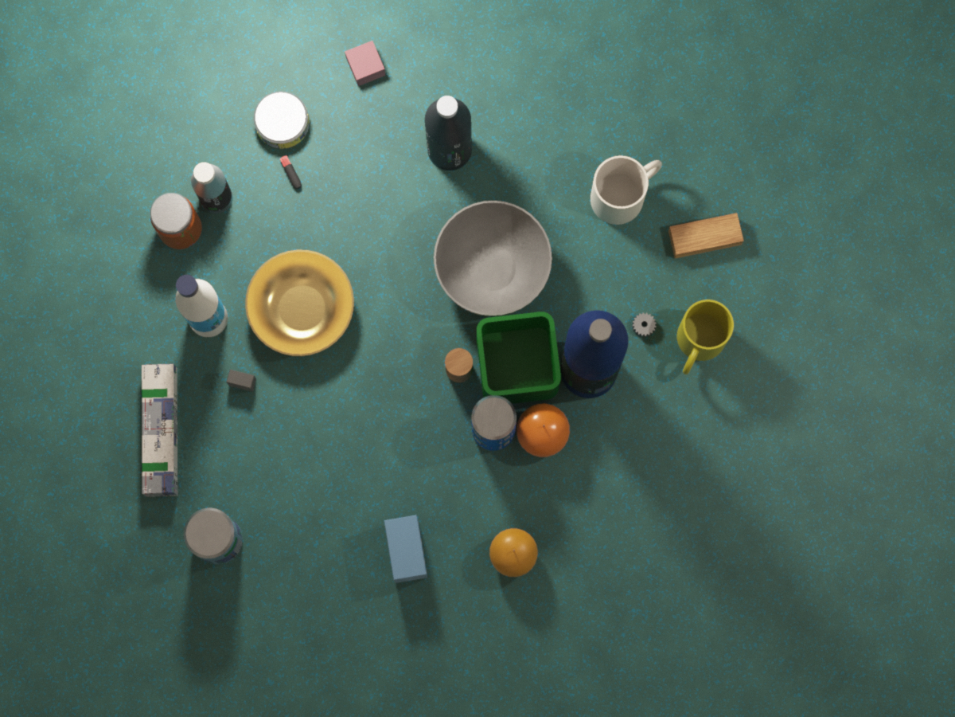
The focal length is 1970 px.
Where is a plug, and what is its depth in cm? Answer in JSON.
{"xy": [291, 173], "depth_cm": 307.1}
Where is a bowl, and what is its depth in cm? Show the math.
Location: (299, 303)
Endpoints: (245, 303), (352, 303)
Size in pixels = 352 - 245 = 107 px
True size ≈ 16.4 cm
Distance = focal length × true size / size in pixels = 1970 × 16.4 / 107 = 301.9 cm
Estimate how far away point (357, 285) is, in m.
3.052
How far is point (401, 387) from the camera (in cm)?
302.2
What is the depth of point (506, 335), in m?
3.033
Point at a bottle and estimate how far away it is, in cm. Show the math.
Location: (448, 133)
Endpoints: (426, 133), (471, 133)
Size in pixels = 471 - 426 = 45 px
True size ≈ 6.8 cm
Distance = focal length × true size / size in pixels = 1970 × 6.8 / 45 = 297.7 cm
